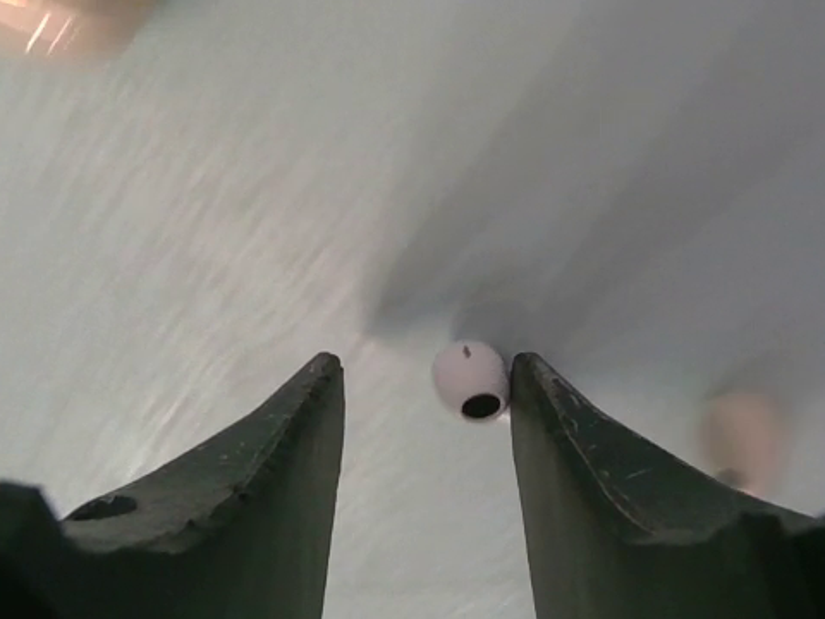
**What is the vector from the point where the gripper's fingertips close together to the white earbud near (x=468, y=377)? Camera axes: x forward, y right, z down. Unit: mm.**
-5, 9, 2

